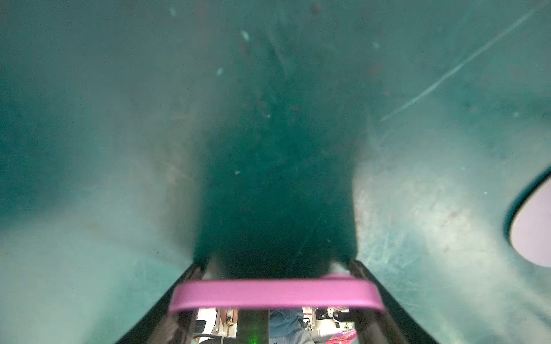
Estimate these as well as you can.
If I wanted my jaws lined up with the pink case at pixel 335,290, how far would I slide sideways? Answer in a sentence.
Relative to the jaws, the side-to-side position of the pink case at pixel 335,290 is 2.0 cm right.
